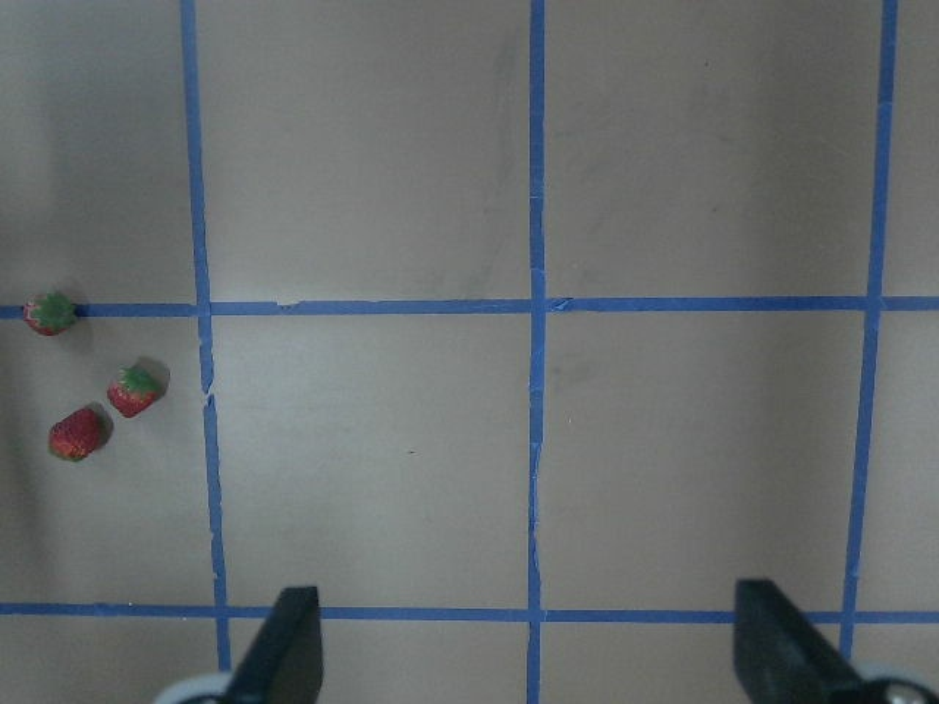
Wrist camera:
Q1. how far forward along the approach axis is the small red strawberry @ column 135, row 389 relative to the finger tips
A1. About 320 mm

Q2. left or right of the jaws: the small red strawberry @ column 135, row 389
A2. Left

